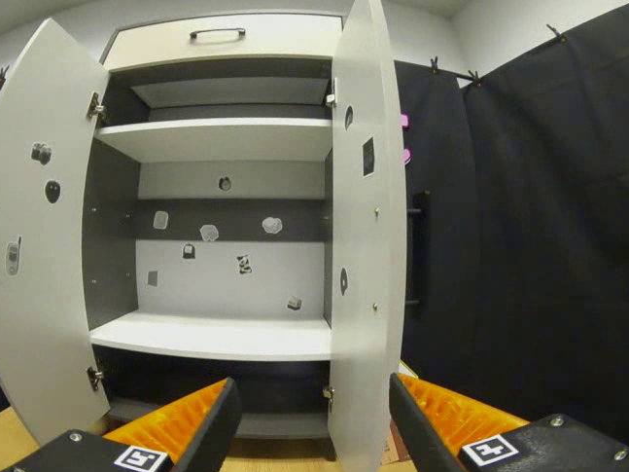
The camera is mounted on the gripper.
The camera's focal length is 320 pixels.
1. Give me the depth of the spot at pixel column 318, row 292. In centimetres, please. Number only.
86.6
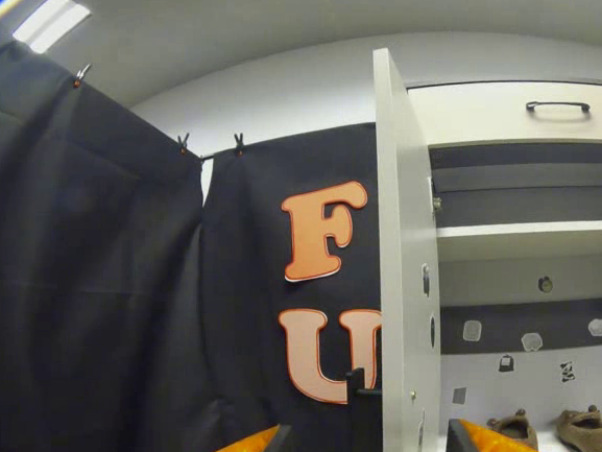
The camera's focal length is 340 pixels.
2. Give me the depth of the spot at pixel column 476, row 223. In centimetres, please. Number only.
74.2
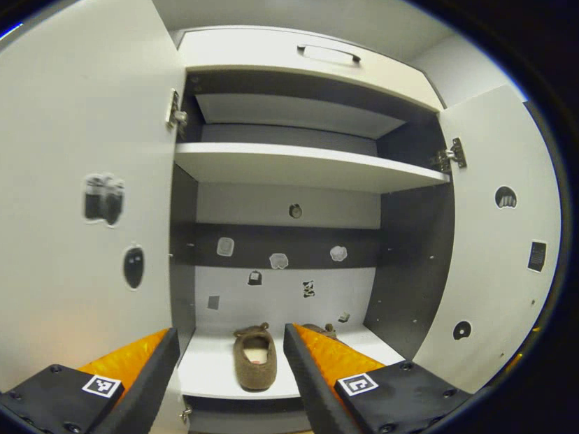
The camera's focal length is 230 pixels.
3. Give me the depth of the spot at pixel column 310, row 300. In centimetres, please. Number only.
64.0
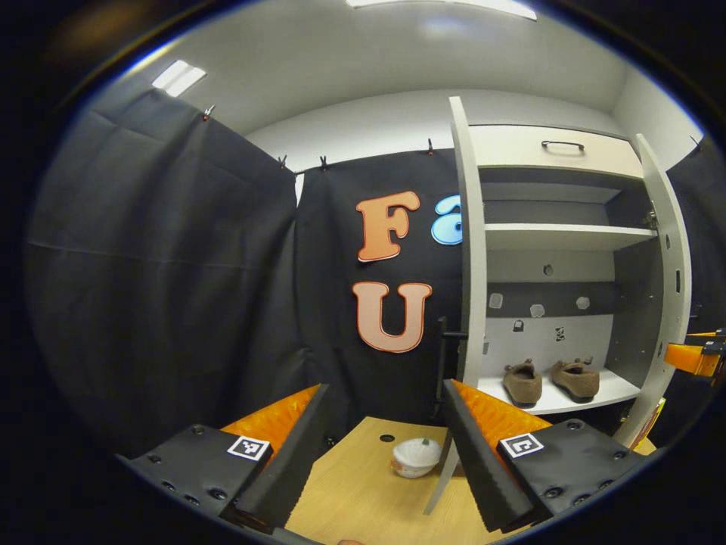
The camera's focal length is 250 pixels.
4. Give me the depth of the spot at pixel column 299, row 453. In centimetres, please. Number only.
7.5
